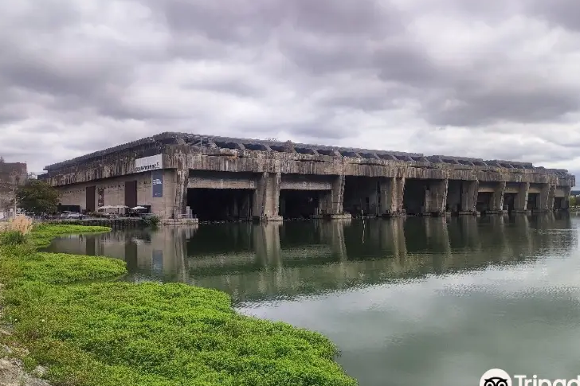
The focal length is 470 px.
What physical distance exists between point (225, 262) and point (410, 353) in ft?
62.6

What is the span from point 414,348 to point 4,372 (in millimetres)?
9950

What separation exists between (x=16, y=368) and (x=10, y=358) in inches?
31.5

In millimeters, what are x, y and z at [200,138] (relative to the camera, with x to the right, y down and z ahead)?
(-13640, -8252, 71514)

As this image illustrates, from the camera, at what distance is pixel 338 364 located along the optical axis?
12.0m

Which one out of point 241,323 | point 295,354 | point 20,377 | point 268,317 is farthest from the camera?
point 268,317

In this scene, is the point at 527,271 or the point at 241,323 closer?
the point at 241,323

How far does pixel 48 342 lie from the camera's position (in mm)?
11665

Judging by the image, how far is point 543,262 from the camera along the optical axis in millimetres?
29237

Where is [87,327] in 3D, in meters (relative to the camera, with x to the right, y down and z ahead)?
(-5.63, 3.74, 13.25)

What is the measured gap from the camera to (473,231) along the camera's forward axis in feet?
180

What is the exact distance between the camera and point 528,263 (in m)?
28.9

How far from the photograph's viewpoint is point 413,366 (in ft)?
39.7

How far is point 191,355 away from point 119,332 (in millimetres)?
2692

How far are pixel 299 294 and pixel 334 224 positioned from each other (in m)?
51.3

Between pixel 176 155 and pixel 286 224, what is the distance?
65.7ft

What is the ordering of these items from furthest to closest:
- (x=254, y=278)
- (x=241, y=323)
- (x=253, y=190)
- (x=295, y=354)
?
1. (x=253, y=190)
2. (x=254, y=278)
3. (x=241, y=323)
4. (x=295, y=354)

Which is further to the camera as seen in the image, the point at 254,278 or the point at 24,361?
the point at 254,278

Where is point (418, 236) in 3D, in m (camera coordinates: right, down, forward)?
(13.21, 4.50, 47.94)

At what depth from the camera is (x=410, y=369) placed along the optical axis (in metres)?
11.9

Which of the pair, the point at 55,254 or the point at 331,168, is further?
the point at 331,168

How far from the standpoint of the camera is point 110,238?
156 ft

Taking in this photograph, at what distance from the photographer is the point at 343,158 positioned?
260ft
